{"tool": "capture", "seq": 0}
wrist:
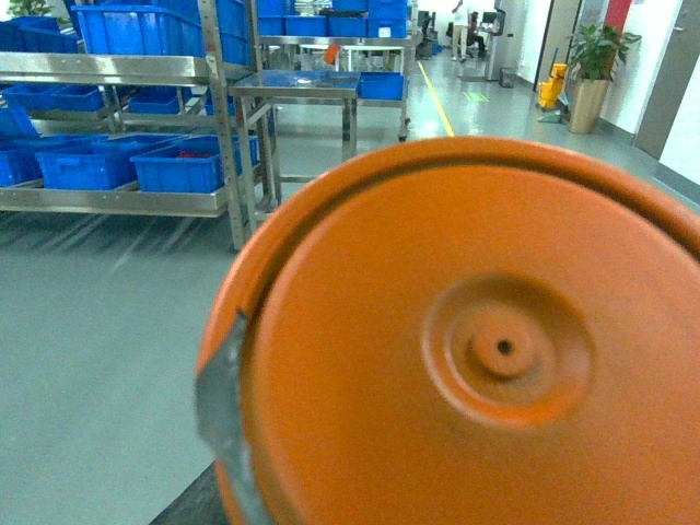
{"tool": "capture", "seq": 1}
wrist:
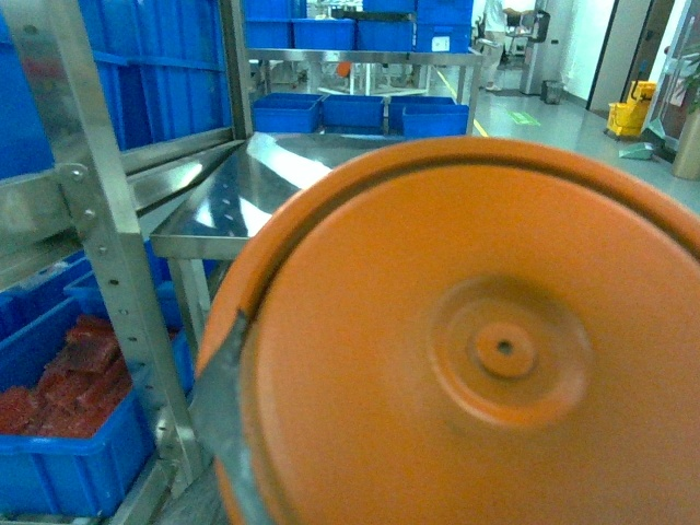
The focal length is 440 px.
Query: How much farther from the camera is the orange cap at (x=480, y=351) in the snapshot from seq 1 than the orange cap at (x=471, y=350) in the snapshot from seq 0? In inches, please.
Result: 0.8 in
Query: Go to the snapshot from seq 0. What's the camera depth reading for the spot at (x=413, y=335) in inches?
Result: 3.2 in
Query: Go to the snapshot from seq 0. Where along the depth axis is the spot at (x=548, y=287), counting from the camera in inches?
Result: 3.2 in
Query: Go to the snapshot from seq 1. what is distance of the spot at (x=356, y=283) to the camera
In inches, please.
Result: 4.2 in
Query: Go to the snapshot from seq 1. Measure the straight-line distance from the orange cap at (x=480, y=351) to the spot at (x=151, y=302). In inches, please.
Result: 24.5 in
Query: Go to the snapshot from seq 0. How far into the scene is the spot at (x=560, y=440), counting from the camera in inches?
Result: 2.8 in
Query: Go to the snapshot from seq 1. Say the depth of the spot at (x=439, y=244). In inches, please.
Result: 4.3 in
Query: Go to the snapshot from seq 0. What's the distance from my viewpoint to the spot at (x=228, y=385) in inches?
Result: 3.1 in
